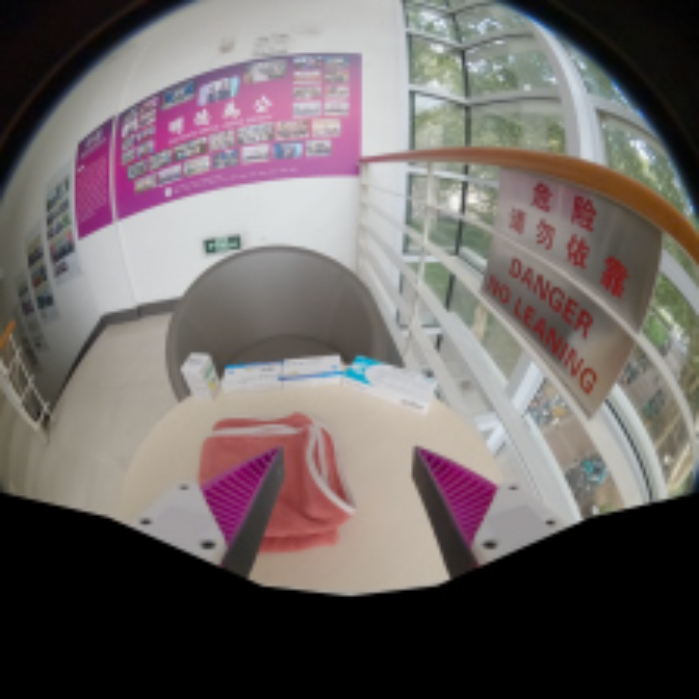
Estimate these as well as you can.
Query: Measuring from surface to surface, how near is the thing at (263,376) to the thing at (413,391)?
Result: 10.8 cm
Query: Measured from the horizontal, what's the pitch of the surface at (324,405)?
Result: 0 degrees
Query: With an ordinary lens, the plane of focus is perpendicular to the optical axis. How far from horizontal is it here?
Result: 53 degrees
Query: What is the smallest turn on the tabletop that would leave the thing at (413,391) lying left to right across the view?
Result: 26 degrees
